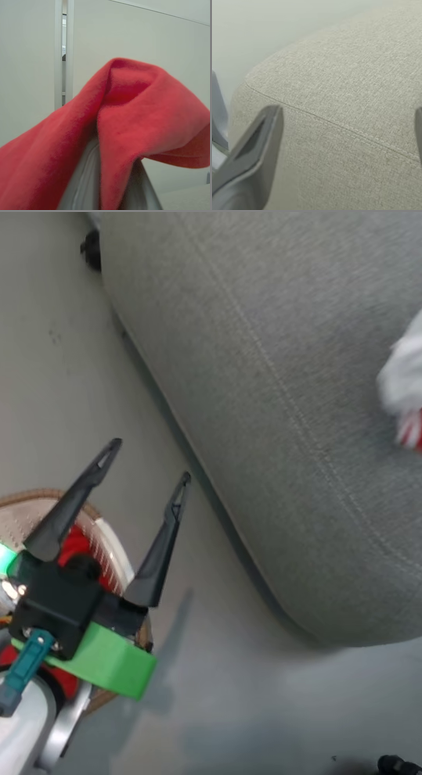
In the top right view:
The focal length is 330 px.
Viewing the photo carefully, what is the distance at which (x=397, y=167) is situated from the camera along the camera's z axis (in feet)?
1.052

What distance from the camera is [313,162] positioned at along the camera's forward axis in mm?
382

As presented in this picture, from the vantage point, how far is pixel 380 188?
1.075 feet

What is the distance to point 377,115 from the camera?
14.07 inches

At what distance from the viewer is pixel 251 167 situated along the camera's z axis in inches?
3.10

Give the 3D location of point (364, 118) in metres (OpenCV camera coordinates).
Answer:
(0.053, 0.014, 0.361)

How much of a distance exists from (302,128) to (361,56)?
13.2 centimetres

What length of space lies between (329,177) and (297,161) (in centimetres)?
5.0

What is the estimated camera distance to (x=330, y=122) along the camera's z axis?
37.7 centimetres

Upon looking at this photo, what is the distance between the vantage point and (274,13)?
837 mm

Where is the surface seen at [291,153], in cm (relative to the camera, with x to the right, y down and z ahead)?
(-3.0, 5.8, 40.3)

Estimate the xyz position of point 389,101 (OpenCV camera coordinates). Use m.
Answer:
(0.082, -0.005, 0.366)

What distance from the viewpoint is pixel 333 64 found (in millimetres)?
443

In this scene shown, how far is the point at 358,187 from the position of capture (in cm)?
34.3
